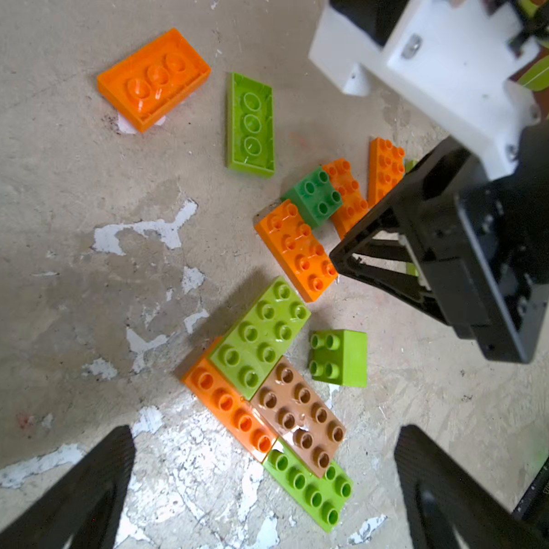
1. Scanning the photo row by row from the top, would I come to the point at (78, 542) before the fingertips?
no
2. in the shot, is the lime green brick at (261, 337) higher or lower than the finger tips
higher
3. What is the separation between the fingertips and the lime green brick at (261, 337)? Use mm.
84
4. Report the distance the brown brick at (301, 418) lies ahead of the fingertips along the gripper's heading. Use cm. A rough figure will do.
6
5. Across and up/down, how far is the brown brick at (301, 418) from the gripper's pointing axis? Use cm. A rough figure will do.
right: 2, then down: 7
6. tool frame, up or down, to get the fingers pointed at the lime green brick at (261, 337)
down
